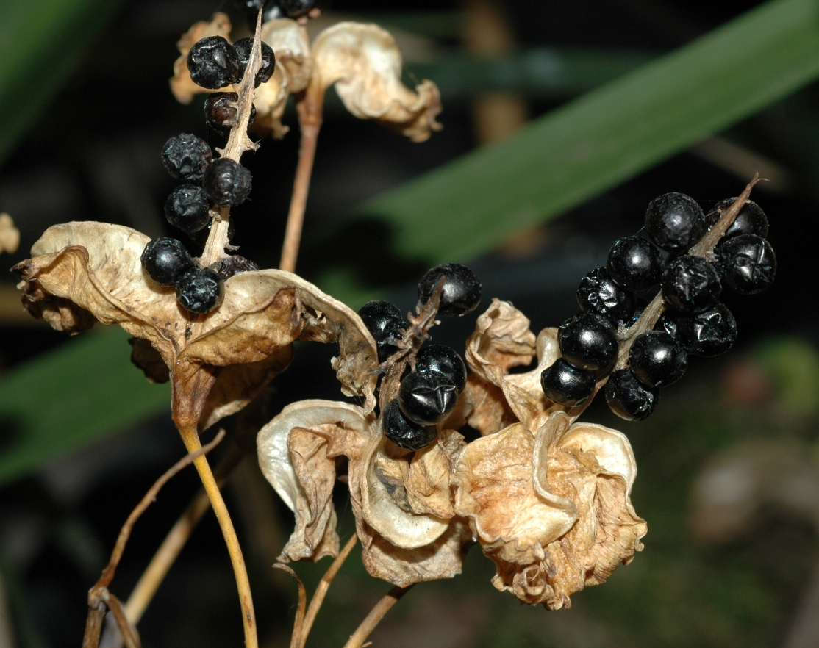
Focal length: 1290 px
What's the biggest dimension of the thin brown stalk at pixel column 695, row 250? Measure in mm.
24 millimetres.
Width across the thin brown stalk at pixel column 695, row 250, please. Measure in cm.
0.2 centimetres.
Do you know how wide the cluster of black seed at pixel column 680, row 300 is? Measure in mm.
12 millimetres.
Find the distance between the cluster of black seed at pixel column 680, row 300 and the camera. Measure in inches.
4.2 inches.
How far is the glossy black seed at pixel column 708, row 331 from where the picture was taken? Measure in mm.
109 millimetres.
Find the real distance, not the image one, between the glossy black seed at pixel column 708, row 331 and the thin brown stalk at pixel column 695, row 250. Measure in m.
0.007 metres.
